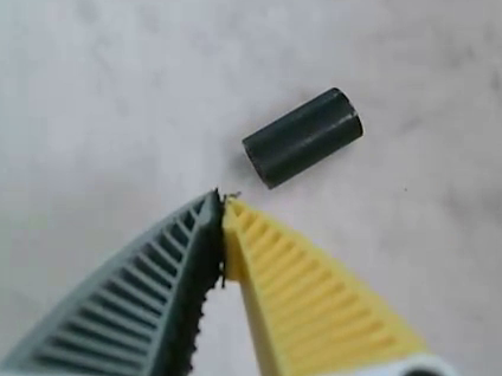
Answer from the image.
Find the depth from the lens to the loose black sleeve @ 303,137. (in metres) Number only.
0.167
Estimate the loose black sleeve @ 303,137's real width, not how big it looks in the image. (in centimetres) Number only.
1.8
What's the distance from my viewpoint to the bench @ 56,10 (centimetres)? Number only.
20.0
